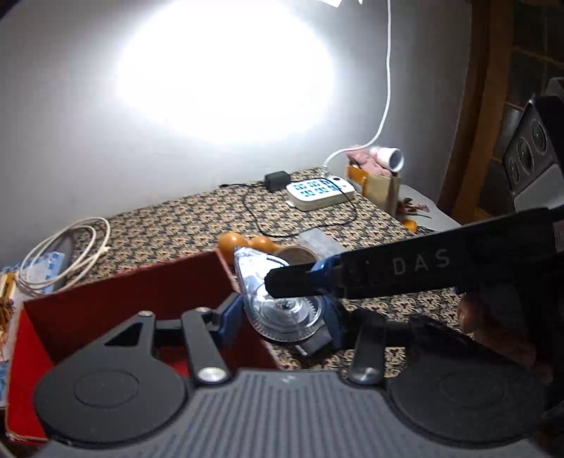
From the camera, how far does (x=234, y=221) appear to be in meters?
0.589

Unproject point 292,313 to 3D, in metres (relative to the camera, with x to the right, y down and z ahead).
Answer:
(0.001, 0.044, 0.143)

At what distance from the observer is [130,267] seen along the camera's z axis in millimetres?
443

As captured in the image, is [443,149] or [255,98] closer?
[255,98]

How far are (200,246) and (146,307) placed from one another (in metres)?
0.230

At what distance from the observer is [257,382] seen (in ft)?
0.182

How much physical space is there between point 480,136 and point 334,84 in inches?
41.20

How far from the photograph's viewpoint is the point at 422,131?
1.047 m

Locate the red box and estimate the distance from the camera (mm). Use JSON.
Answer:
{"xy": [116, 299], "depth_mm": 264}

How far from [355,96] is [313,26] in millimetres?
285

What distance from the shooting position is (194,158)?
64.1 centimetres

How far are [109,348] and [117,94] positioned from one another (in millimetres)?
635

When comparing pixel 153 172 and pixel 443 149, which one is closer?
pixel 153 172

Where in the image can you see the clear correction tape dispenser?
(279, 303)

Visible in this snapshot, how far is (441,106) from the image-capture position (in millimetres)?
1020

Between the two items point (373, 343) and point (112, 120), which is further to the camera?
point (112, 120)

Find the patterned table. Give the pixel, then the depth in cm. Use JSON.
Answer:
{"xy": [176, 226], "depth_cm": 56.5}

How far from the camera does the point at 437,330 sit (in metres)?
0.077

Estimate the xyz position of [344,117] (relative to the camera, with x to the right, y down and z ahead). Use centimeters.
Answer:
(18.2, -39.1, 80.6)

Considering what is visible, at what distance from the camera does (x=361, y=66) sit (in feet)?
2.372
